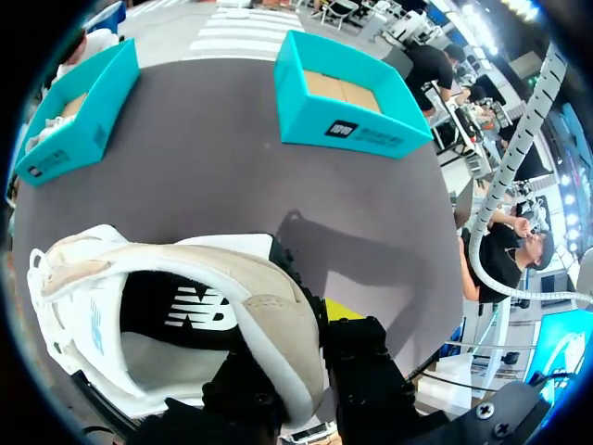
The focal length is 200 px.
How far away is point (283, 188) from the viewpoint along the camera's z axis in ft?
1.17

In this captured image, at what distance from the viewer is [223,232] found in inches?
11.79

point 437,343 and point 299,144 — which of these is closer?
point 299,144

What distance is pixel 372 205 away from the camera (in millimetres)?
438

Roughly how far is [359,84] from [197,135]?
54.5 cm

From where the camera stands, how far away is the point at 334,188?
15.82 inches

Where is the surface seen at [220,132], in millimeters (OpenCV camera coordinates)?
(-176, -191, 326)

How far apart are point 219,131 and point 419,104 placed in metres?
1.89

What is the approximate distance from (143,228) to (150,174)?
9.9 cm

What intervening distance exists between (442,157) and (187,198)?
252.1 cm

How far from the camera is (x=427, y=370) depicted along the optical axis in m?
1.25

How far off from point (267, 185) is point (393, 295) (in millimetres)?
371

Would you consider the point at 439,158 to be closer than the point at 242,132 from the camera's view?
No

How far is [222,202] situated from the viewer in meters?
0.31

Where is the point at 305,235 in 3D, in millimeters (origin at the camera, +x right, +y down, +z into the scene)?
(-8, 14, 356)

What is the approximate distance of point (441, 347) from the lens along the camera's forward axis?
1.48 metres

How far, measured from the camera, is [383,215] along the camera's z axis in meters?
0.45

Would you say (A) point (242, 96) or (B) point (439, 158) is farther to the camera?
(B) point (439, 158)

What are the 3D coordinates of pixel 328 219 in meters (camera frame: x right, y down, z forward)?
(0.037, -0.017, 0.382)

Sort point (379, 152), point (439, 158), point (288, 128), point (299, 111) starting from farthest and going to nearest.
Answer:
point (439, 158) → point (379, 152) → point (288, 128) → point (299, 111)

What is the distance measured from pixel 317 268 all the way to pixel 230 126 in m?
0.33

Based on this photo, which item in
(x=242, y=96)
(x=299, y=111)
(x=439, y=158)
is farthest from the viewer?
(x=439, y=158)

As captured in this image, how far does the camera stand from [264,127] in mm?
365
